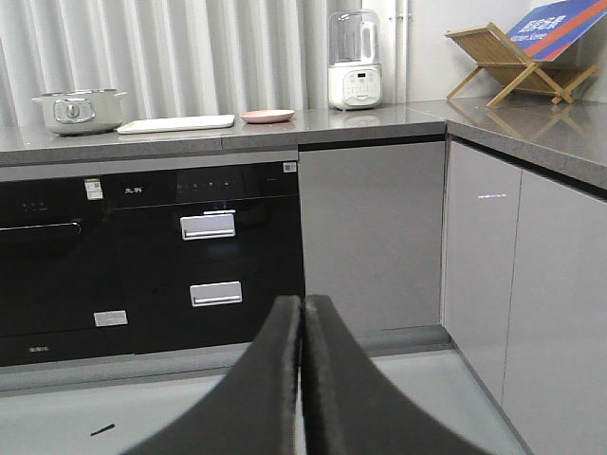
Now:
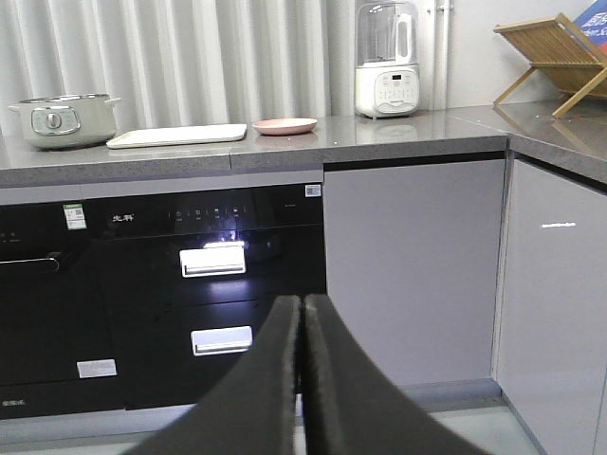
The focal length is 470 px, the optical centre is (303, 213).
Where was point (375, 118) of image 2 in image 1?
[344, 110]
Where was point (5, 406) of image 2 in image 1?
[31, 352]
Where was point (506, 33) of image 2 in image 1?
[455, 38]
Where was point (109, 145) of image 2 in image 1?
[119, 131]
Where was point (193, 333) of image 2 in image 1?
[191, 287]
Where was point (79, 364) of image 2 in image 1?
[95, 315]
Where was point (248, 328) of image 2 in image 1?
[238, 283]
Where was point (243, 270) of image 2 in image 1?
[233, 234]
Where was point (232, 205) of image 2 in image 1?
[224, 179]
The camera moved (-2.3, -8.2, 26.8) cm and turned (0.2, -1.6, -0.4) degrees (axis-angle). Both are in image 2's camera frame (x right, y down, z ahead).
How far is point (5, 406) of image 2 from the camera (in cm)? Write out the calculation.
Same point in image 1: (31, 352)
Lens distortion: small
Corrected for the turn = (31, 352) rotated by (-0.2, 1.6, 0.4) degrees = (47, 350)
Shift in y = 350 - 406 = -56 px
Pixels from centre = 350 - 213 = 137 px
Depth = (focal length · move down - pixels from centre · move ahead) / shift = (470 · (-8.2) - 137 · 26.8) / (-56) = (-3854 - 3671.6) / (-56) = -7525.6 / (-56) = 134.4 cm
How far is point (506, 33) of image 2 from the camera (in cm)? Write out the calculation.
Same point in image 1: (455, 38)
Lens distortion: small
Corrected for the turn = (455, 38) rotated by (-0.2, 1.6, 0.4) degrees = (471, 39)
Shift in x = 471 - 506 = -35 px
Pixels from centre = 471 - 303 = 168 px
Depth = (focal length · move right - pixels from centre · move ahead) / shift = (470 · (-2.3) - 168 · 26.8) / (-35) = (-1081 - 4502.4) / (-35) = -5583.4 / (-35) = 159.5 cm
